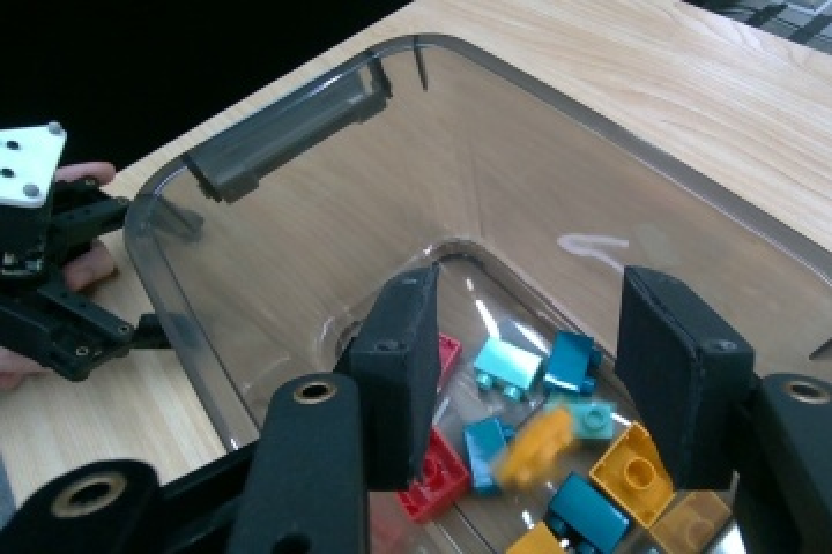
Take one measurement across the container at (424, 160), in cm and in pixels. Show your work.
Physical span ≈ 20.7 cm
Edge pixels: (141, 274), (759, 210)
Span in the image = √((759 − 141)² + (274 − 210)²) = 621 px
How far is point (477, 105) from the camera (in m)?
0.242
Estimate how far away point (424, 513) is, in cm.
22.2
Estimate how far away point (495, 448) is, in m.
0.235
